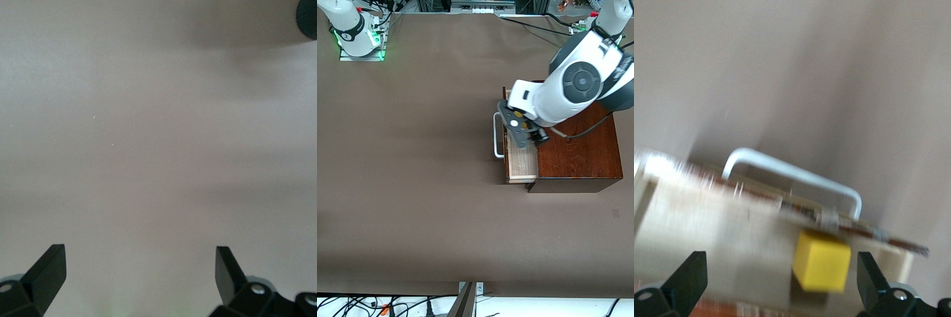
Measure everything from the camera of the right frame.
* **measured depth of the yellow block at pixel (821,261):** 0.28m
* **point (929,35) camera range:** 0.50m
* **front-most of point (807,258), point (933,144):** Point (807,258)
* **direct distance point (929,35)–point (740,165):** 0.45m
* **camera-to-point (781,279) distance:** 0.30m
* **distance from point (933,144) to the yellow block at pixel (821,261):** 0.37m
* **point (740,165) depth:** 0.42m
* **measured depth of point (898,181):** 0.49m
